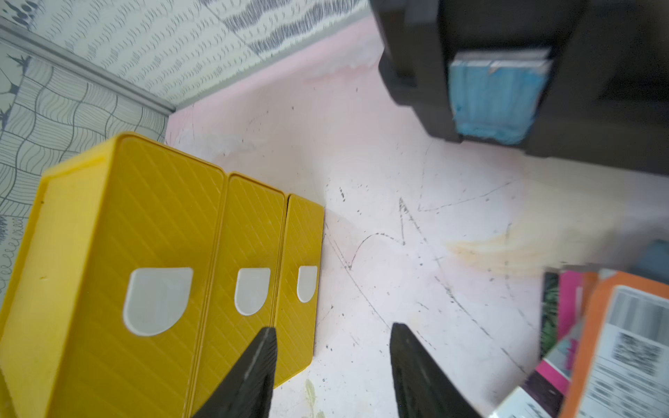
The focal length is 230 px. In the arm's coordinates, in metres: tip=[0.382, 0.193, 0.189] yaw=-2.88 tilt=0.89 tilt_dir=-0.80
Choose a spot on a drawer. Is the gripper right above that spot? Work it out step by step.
Drawer: at (303, 234)
Where the gripper would land: (421, 303)
Gap right in the image ≈ -0.117 m
Gap up in the image ≈ 0.069 m
Image right, in the arm's axes = (cos(yaw), sin(yaw)) = (cos(-2.88), sin(-2.88)) = (-0.966, -0.259)
Image up, in the arm's axes = (-sin(yaw), cos(yaw)) = (0.259, -0.966)
Move = gap right · image right + gap up · image up = -0.117 · (-0.966, -0.259) + 0.069 · (0.259, -0.966) = (0.131, -0.036) m
Target = tip + move = (0.382, 0.193) + (0.131, -0.036) = (0.513, 0.157) m
Length of the move = √(0.131² + (-0.036)²) = 0.136 m
Lined up (within 0.02 m)? 0.136 ≥ 0.02, so no
